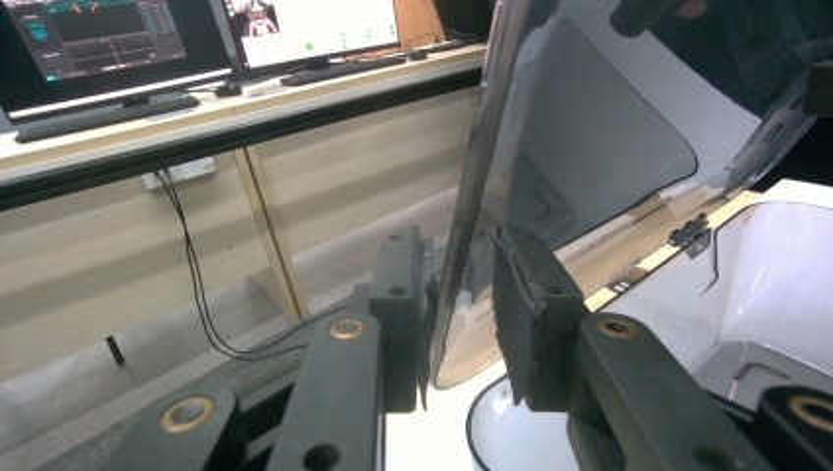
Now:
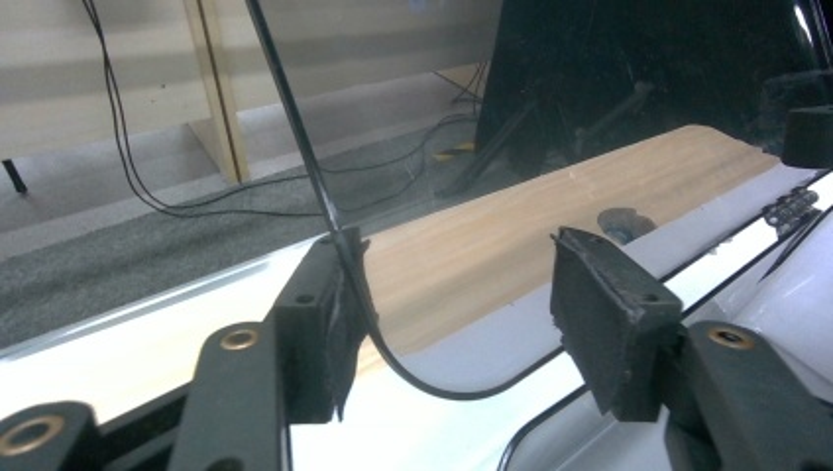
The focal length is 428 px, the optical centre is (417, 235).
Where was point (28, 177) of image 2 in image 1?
[125, 349]
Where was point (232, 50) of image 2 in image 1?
[283, 206]
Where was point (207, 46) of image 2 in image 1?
[262, 208]
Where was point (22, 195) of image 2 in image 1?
[121, 366]
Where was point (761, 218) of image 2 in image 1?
[669, 241]
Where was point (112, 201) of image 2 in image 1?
[194, 357]
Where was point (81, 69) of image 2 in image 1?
[168, 249]
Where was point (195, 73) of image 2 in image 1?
[254, 232]
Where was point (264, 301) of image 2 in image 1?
hidden
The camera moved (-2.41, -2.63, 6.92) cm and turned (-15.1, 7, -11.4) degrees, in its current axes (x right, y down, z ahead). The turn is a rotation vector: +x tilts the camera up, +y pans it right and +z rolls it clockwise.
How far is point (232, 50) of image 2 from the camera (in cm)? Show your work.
In image 1: (283, 206)
Lens distortion: small
Corrected for the turn = (283, 206) rotated by (15.1, -7, 11.4) degrees = (234, 49)
Parallax in x = 234 - 232 = 2 px, too small to triangulate
Estimated depth: about 109.9 cm
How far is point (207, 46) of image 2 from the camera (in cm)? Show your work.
In image 1: (262, 208)
Lens distortion: small
Corrected for the turn = (262, 208) rotated by (15.1, -7, 11.4) degrees = (209, 45)
Parallax in x = 209 - 207 = 2 px, too small to triangulate
Estimated depth: about 105.3 cm
